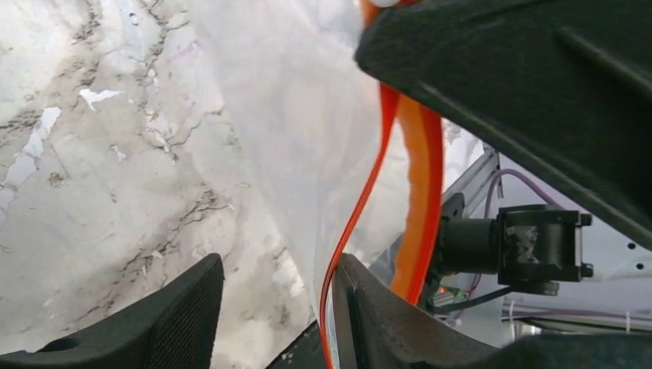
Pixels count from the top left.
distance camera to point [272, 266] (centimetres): 27.3
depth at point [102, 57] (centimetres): 18.5
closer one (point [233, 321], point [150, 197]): point [150, 197]
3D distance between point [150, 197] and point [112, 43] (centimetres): 7.0
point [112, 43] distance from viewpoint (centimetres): 18.9
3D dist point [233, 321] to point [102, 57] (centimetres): 15.2
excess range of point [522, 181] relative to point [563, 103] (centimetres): 68.3
